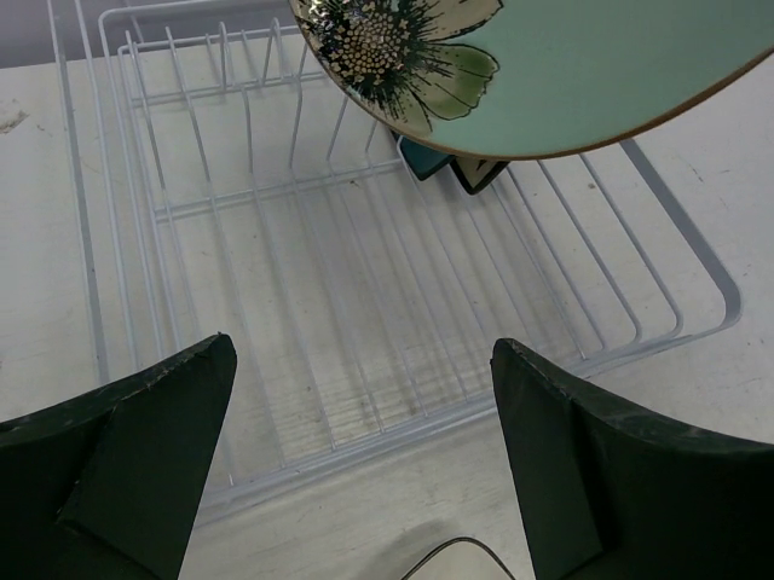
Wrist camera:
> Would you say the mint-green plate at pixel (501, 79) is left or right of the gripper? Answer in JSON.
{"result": "right"}
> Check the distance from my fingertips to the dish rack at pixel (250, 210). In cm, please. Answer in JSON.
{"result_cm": 23.6}
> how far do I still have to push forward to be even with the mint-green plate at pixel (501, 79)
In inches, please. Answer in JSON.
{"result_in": 3.6}
